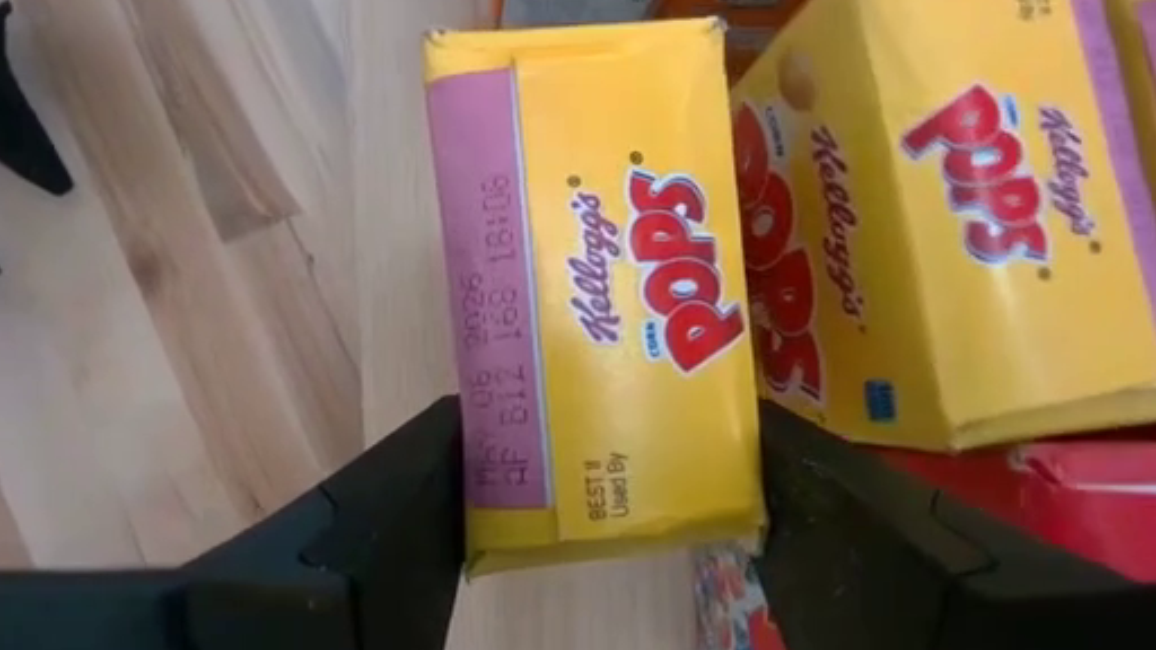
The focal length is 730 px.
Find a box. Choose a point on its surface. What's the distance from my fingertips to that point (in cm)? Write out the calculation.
Where the fingertips would meet: at (607, 428), depth ≈ 10.9 cm
Box: at (585, 190), depth ≈ 9.1 cm
Ahead = object depth - fingertip depth = 9.1 - 10.9 = -1.8 cm
Right of the fingertips ≈ -0.4 cm
Down from the fingertips ≈ -3.3 cm
Total distance = √(ahead² + right² + down²) = √((-1.8)² + (-0.4)² + (-3.3)²) = 3.8 cm
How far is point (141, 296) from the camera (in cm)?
34.4
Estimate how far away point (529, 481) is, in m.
0.088
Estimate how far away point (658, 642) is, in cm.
34.8
